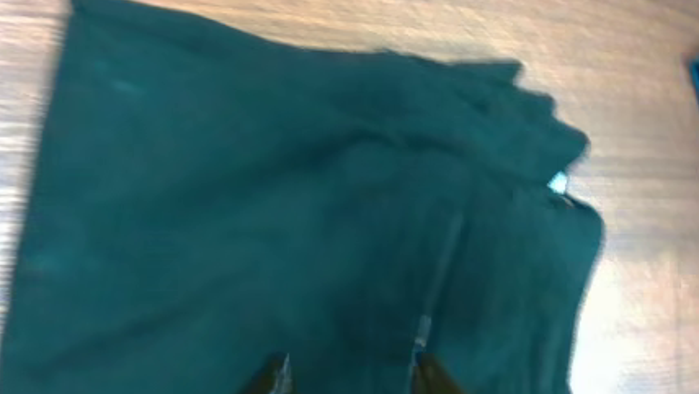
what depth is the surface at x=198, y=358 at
0.219 m or so.
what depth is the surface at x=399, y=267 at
0.260 m or so.
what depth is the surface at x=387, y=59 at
0.265 m or so.
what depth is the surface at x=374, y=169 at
0.256 m or so.
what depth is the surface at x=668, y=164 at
0.354 m or so.
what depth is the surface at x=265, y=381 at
0.079 m or so.
